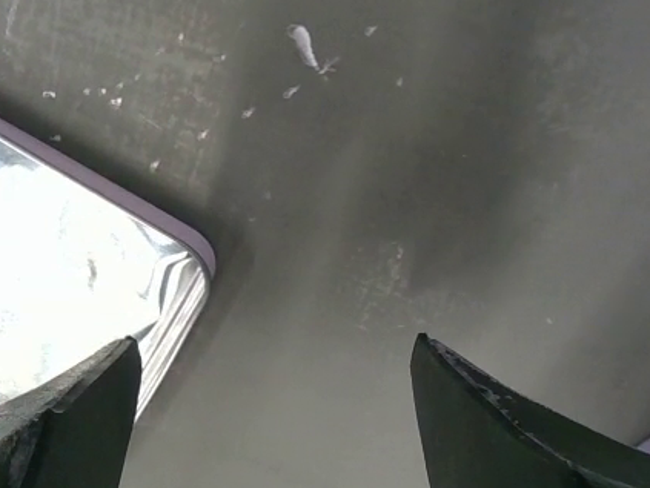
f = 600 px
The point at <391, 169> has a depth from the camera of 15cm.
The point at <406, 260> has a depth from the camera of 16cm.
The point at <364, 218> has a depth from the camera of 16cm.
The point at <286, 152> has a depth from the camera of 15cm.
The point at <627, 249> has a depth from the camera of 16cm.
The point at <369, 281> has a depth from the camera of 17cm.
